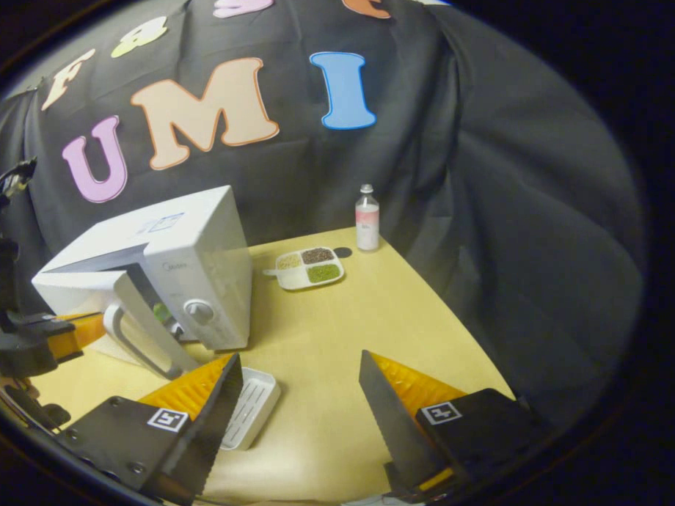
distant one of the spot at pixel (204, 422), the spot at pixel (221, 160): The spot at pixel (221, 160).
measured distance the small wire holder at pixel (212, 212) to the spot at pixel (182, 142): Not visible.
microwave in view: Yes.
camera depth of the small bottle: 562 mm.
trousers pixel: Trousers not visible.
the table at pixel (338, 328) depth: 405 mm.
